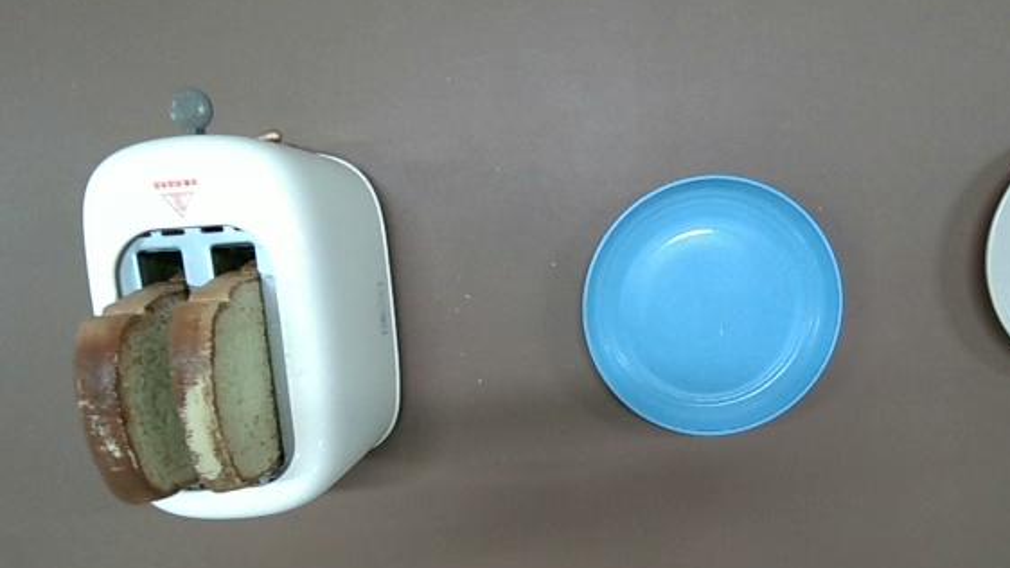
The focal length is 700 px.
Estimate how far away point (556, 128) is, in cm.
53.1
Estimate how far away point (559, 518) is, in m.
0.58
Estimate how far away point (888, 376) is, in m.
0.56
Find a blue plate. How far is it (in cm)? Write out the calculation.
Position in the image: (714, 302)
Endpoints: (583, 306), (843, 306)
Span in pixels = 843 − 583 = 260 px
True span ≈ 20.0 cm
Distance from the camera = focal length × true span / span in pixels = 700 × 20.0 / 260 = 53.8 cm
